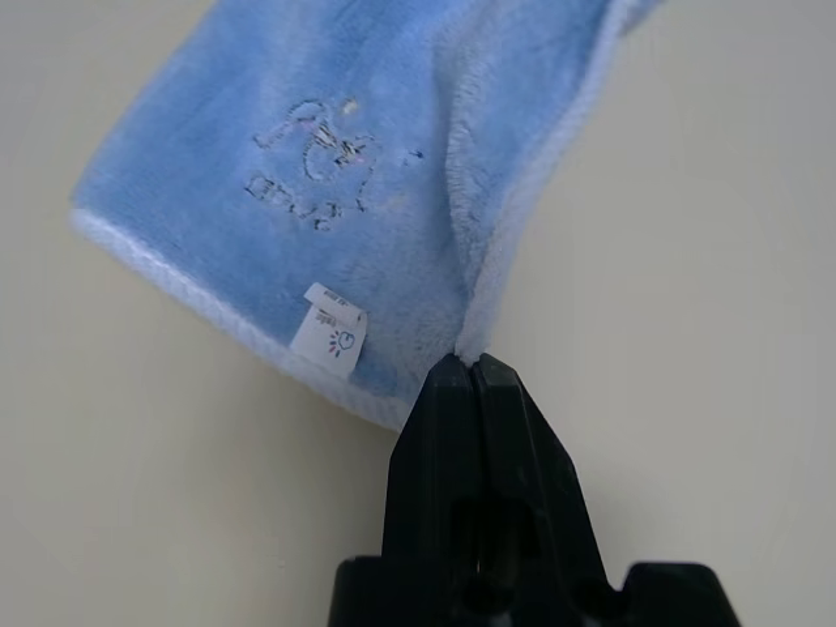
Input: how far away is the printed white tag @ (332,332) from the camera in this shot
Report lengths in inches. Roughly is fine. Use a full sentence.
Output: In this image, the depth of the printed white tag @ (332,332) is roughly 6 in.
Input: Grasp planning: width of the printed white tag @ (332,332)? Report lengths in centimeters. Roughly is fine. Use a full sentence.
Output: The width of the printed white tag @ (332,332) is 2 cm.
